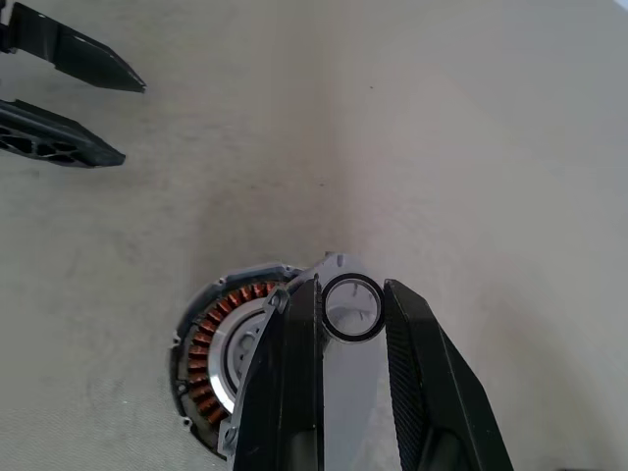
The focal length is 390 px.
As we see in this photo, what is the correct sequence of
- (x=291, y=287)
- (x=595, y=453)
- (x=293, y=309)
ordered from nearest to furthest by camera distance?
(x=293, y=309), (x=291, y=287), (x=595, y=453)

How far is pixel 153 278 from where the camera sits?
0.196 metres

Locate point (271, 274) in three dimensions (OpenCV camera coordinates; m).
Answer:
(-0.016, 0.017, 0.161)

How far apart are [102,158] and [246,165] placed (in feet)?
0.267

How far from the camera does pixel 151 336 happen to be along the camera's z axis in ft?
0.642

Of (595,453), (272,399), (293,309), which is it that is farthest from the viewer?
(595,453)

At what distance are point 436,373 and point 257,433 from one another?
3.3 cm

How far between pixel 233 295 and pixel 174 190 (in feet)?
0.330

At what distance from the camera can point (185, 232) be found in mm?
209

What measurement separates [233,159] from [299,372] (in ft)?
0.646

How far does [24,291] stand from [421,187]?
0.241 m

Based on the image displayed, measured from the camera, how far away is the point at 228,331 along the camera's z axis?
5.76 inches

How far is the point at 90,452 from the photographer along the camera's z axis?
0.172 m

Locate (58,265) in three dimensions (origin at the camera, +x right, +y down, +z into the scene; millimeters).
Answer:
(-130, 16, 198)

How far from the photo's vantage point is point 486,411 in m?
0.064

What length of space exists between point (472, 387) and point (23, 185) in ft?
0.798

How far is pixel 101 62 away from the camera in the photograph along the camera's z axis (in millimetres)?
241

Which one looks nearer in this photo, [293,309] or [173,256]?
[293,309]

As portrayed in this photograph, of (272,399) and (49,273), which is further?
(49,273)

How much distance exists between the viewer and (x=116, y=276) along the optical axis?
0.199 meters

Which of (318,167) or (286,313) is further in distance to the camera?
(318,167)

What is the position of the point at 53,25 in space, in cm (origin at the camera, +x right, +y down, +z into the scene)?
(-14.9, -12.2, 22.4)

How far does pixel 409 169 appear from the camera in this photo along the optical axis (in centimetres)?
27.4
